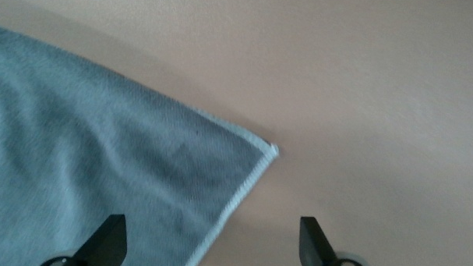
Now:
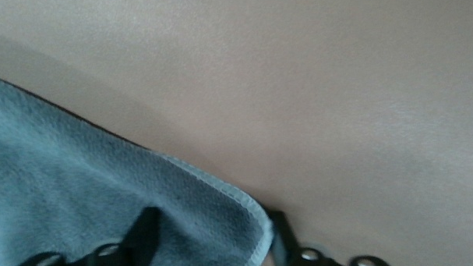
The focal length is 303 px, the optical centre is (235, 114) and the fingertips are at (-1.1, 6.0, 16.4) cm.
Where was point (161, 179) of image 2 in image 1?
[185, 120]
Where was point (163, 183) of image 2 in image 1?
[186, 122]
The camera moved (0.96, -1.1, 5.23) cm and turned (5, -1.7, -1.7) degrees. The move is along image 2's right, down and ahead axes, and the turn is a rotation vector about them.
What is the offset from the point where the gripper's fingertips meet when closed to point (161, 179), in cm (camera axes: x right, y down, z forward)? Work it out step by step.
Same point in image 1: (185, 120)
Lens distortion: small
Corrected for the turn = (185, 120) rotated by (-5, 1.7, 1.7) degrees = (193, 145)
Parallax in y = 145 - 179 = -34 px
Pixels from centre = 145 - 114 = 31 px
Depth = (focal length * move down - pixels from centre * move ahead) / parallax = (303 * (-1.1) - 31 * 5.23) / (-34) = (-333.3 - 162.13) / (-34) = -495.43 / (-34) = 14.6 cm
Right of the camera = (x - centre x) * depth / focal length = (161 - 235) * 14.6 / 303 = -3.6 cm
Down from the camera = (y - centre y) * depth / focal length = (179 - 114) * 14.6 / 303 = 3.1 cm
Offset = (right, down, depth) - fingertips = (-3.6, 3.1, 14.6) - (-1.1, 6.0, 16.4) = (-2.5, -2.9, -1.8) cm
Would the fingertips close on that exact spot? no
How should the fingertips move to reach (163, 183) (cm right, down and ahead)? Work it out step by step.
Same point in image 1: (186, 122)
Lens distortion: small
Corrected for the turn = (186, 122) rotated by (-5, 1.7, 1.7) degrees = (194, 147)
Parallax in y = 147 - 183 = -36 px
Pixels from centre = 147 - 114 = 33 px
Depth = (focal length * move down - pixels from centre * move ahead) / parallax = (303 * (-1.1) - 33 * 5.23) / (-36) = (-333.3 - 172.59) / (-36) = -505.89 / (-36) = 14.1 cm
Right of the camera = (x - centre x) * depth / focal length = (163 - 235) * 14.1 / 303 = -3.4 cm
Down from the camera = (y - centre y) * depth / focal length = (183 - 114) * 14.1 / 303 = 3.2 cm
Offset = (right, down, depth) - fingertips = (-3.4, 3.2, 14.1) - (-1.1, 6.0, 16.4) = (-2.3, -2.8, -2.3) cm
Would the fingertips close on that exact spot? no
